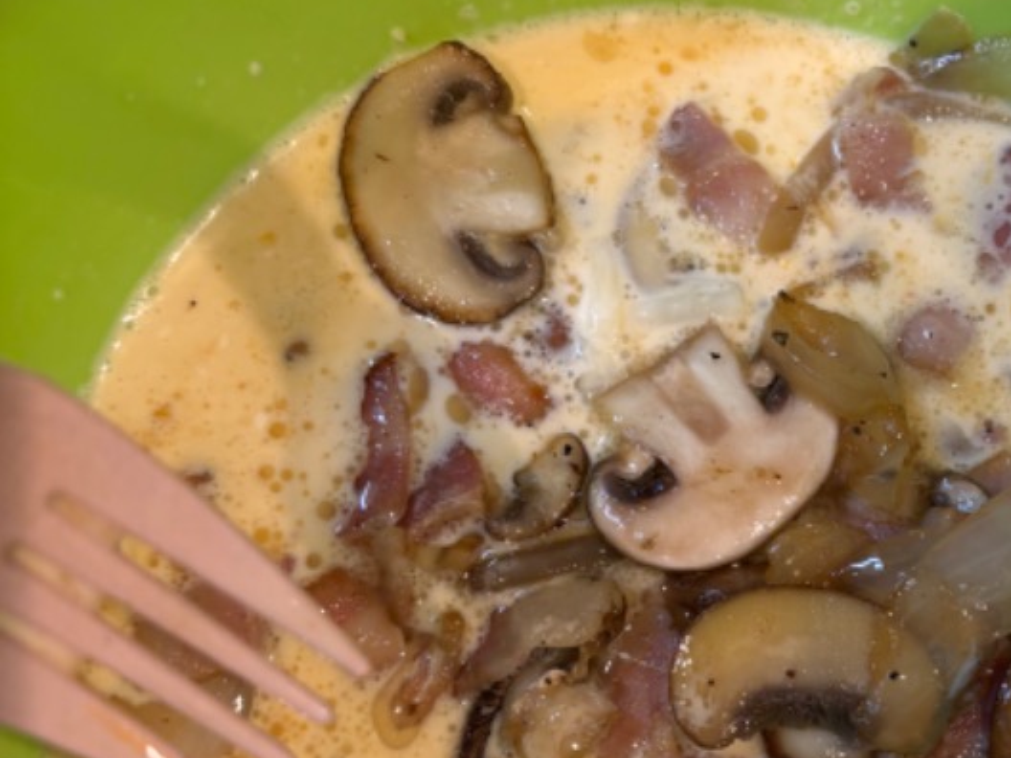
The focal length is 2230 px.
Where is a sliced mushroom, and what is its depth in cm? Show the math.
Pixel: (447, 186)
Endpoints: (416, 56), (479, 322)
Apparent span = √((479 - 416)² + (322 - 56)²) = 273 px
True span ≈ 3.7 cm
Distance from the camera = focal length · true span / apparent span = 2230 · 3.7 / 273 = 30.2 cm
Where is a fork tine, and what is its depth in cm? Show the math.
Pixel: (180, 525)
Endpoints: (29, 378), (364, 672)
Apparent span = √((364 - 29)² + (672 - 378)²) = 446 px
True span ≈ 4.6 cm
Distance from the camera = focal length · true span / apparent span = 2230 · 4.6 / 446 = 23.0 cm
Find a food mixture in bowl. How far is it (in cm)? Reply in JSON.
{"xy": [734, 644], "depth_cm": 28.0}
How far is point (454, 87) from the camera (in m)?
0.300
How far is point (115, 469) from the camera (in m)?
0.233
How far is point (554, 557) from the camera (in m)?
0.293
